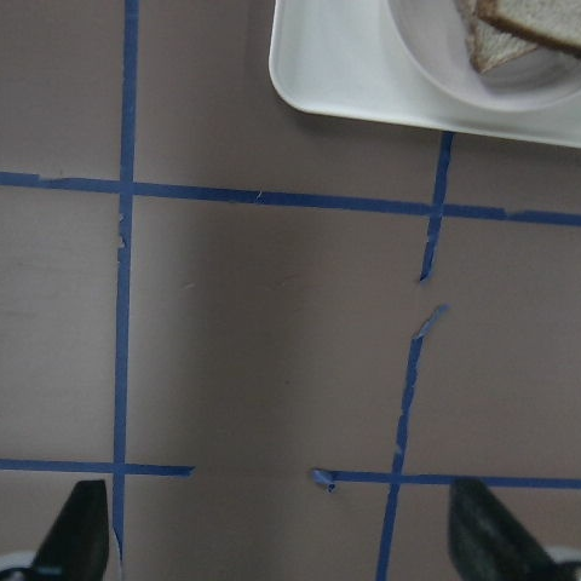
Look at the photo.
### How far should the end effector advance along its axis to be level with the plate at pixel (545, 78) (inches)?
10.6

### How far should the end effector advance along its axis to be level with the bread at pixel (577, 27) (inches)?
9.2

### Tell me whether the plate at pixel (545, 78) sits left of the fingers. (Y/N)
N

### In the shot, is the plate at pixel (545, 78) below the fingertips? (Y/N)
N

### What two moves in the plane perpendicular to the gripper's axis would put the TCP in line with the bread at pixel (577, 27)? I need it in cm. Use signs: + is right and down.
22.0, -21.1

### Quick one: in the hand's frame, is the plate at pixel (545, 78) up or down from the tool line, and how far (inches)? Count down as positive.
-7.4

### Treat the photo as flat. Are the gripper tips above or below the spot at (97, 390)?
below

